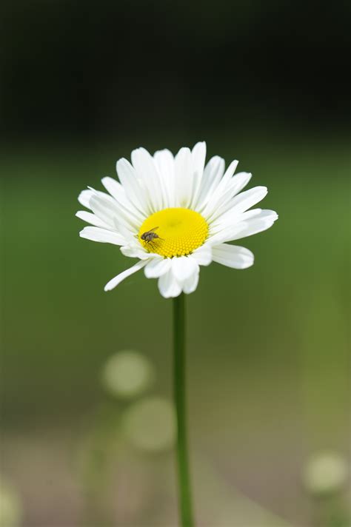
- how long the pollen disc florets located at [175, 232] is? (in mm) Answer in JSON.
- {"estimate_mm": 17}
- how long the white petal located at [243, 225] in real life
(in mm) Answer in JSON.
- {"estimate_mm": 17}
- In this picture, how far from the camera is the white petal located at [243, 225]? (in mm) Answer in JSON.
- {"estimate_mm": 206}
